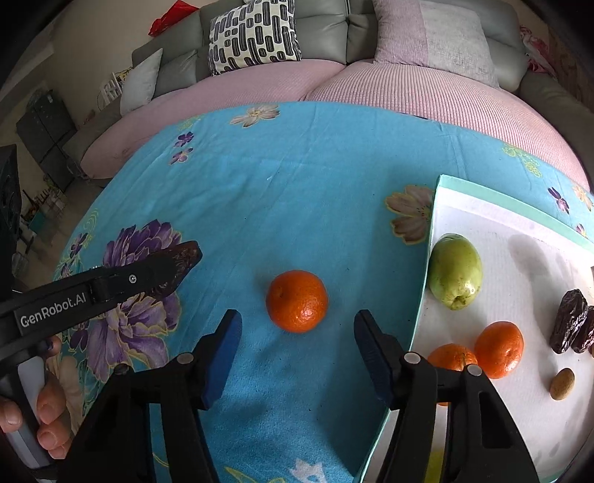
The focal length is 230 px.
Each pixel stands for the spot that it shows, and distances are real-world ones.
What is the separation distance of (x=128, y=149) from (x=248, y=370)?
3.080ft

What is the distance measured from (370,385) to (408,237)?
11.3 centimetres

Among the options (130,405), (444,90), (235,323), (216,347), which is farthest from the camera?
(444,90)

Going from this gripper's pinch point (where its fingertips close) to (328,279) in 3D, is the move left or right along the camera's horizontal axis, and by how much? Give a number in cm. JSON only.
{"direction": "right", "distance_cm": 2.2}

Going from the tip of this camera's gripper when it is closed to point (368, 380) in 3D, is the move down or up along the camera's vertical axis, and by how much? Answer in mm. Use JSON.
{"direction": "down", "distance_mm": 38}

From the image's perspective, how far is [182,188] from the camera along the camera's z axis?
0.255 m

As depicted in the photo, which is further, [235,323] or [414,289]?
[414,289]

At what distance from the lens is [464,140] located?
0.212 m

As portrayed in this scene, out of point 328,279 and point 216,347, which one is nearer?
point 216,347

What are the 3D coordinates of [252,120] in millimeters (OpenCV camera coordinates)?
(-71, -220, 318)

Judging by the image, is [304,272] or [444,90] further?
[444,90]

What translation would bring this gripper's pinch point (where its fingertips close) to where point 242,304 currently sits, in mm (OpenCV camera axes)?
(-40, -2, 30)

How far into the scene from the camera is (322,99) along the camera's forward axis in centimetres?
36.2

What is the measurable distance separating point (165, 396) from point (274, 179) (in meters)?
0.212

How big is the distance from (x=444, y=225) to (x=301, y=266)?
0.123 m

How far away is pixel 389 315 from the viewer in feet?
0.445

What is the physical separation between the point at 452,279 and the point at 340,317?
0.074 meters

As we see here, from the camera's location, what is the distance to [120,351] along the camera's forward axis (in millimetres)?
150

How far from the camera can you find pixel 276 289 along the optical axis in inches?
5.27

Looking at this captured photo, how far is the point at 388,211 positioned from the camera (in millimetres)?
179

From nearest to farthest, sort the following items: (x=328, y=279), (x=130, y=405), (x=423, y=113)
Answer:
(x=130, y=405), (x=328, y=279), (x=423, y=113)

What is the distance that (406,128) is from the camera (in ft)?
0.782

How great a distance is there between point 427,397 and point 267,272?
0.137 m

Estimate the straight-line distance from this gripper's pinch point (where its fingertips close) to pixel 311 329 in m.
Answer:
0.019

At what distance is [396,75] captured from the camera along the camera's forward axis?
0.365 m

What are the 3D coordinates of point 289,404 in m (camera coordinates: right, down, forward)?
(-0.004, 0.091, 0.118)

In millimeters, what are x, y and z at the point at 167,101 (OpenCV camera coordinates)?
(-507, -612, 641)
